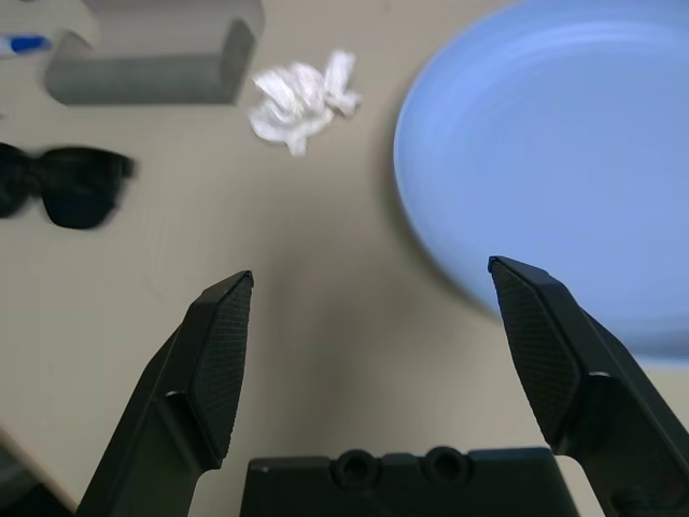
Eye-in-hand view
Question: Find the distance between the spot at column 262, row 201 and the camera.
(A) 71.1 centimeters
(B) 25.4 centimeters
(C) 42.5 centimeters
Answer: (B)

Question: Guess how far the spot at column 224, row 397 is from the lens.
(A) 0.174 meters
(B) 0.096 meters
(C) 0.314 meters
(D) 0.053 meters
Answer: (B)

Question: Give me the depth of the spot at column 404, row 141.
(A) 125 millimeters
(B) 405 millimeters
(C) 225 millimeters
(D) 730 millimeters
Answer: (C)

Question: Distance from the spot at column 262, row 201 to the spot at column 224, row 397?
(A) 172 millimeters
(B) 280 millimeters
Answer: (A)

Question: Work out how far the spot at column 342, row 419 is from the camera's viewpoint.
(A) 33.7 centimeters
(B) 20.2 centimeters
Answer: (B)

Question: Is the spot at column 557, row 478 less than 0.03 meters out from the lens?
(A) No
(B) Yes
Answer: (A)

